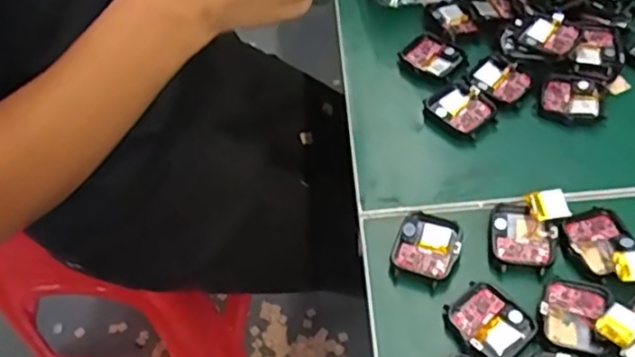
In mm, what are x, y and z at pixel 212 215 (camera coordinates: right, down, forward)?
(-111, 39, 686)

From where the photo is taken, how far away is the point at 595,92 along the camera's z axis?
0.458 metres

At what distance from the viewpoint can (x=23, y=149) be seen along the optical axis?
417mm

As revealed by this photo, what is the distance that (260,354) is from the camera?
3.644 ft

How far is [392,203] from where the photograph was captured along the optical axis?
421 millimetres

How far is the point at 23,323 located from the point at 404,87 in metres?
0.672

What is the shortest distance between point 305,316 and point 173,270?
47.7 centimetres

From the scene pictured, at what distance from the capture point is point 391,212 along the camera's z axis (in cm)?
41.7

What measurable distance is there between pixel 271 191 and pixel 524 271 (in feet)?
1.229

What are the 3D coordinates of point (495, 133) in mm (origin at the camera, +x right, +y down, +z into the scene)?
(124, -31, 452)

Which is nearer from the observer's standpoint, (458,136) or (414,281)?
(414,281)

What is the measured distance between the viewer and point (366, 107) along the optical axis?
0.472 m

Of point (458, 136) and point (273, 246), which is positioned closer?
point (458, 136)

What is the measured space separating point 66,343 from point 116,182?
640 millimetres

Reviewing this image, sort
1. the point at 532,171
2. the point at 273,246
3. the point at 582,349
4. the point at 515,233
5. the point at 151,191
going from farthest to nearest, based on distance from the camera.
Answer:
the point at 273,246 > the point at 151,191 > the point at 532,171 > the point at 515,233 > the point at 582,349

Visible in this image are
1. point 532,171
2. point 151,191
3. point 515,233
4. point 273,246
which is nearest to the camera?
point 515,233

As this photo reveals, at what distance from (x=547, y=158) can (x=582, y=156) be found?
0.023 metres

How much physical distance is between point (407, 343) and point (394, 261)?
1.93 inches

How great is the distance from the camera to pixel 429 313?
37.8 centimetres

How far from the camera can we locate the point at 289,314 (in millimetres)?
1153

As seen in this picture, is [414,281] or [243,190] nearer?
[414,281]

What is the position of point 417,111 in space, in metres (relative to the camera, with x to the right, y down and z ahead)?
(0.071, -0.048, 0.465)

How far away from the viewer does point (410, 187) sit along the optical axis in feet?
1.412
